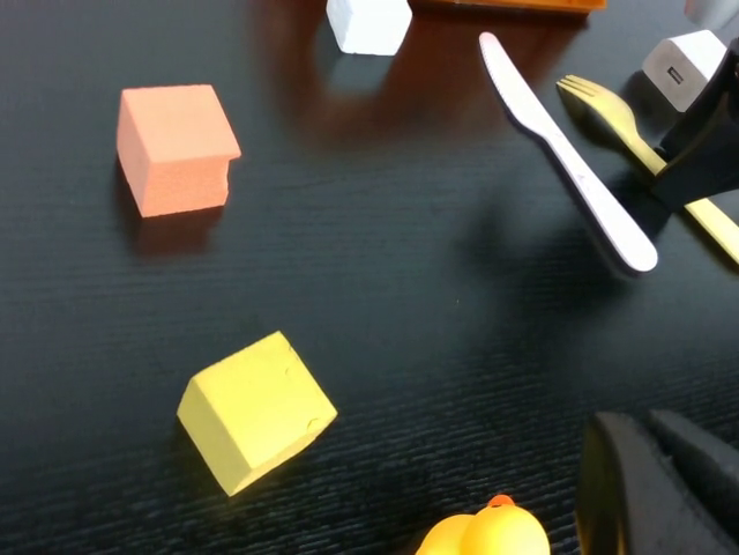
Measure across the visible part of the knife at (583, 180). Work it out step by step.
Real size ≈ 17.9 cm
Edge pixels: (479, 43), (651, 270)
Apparent size = √((651 − 479)² + (270 − 43)²) = 285 px
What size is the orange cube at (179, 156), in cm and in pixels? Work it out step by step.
Real size ≈ 5.1 cm
Edge pixels: (170, 87), (187, 211)
Apparent size = √((187 − 170)² + (211 − 87)²) = 125 px
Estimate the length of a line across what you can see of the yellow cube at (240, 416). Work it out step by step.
Real size ≈ 4.8 cm
Edge pixels: (196, 446), (309, 373)
Apparent size = √((309 − 196)² + (446 − 373)²) = 135 px
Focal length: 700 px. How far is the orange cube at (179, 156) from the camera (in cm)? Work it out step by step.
Distance from the camera = focal length × real size ÷ apparent size = 700 × 5.1 ÷ 125 = 28.6 cm
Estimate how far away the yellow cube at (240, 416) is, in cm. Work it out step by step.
Distance from the camera = focal length × real size ÷ apparent size = 700 × 4.8 ÷ 135 = 24.9 cm
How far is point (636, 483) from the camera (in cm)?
8.7
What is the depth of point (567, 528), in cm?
28.9
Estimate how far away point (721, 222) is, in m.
0.427
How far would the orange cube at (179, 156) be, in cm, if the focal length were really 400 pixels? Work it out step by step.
Distance from the camera = focal length × real size ÷ apparent size = 400 × 5.1 ÷ 125 = 16.3 cm
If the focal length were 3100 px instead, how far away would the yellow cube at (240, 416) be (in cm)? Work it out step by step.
Distance from the camera = focal length × real size ÷ apparent size = 3100 × 4.8 ÷ 135 = 110.2 cm
